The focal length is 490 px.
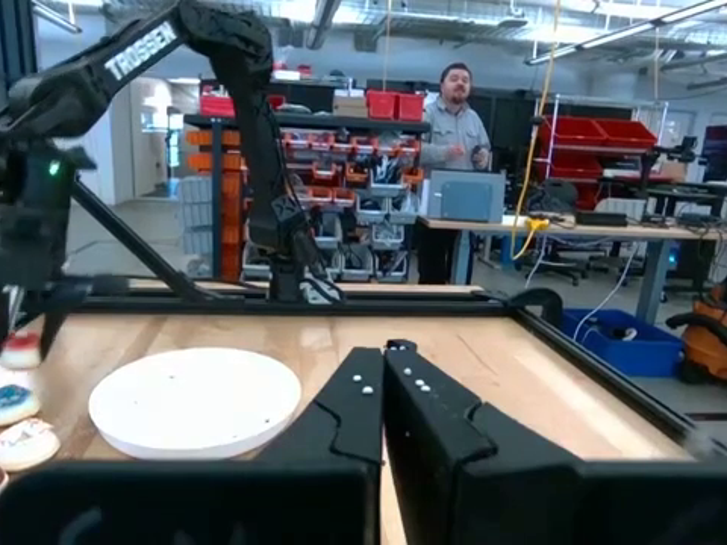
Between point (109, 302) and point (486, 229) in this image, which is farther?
point (486, 229)

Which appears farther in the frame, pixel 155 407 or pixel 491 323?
pixel 491 323

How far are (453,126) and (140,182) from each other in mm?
3166

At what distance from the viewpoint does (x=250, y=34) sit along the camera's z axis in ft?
1.93

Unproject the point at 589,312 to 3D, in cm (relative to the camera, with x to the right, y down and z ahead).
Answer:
(126.2, 22.5, 281.8)

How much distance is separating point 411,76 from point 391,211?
2867 millimetres

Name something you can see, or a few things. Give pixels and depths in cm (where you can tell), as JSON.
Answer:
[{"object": "person", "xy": [455, 105]}, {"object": "donut", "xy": [18, 353], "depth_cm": 44.1}]

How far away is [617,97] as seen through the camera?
16.254 ft

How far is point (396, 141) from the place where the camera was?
249.9cm

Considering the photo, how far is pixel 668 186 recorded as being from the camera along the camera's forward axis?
11.328ft

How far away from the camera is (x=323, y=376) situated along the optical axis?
551 mm

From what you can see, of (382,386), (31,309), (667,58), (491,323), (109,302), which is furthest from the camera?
(667,58)

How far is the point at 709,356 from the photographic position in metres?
2.41

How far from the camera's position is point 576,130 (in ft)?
11.54

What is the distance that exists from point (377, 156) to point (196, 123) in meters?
0.99

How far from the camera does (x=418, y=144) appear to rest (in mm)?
2522

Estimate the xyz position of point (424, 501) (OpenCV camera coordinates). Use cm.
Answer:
(0.9, 3.4, 7.3)

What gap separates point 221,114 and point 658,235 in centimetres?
223.1
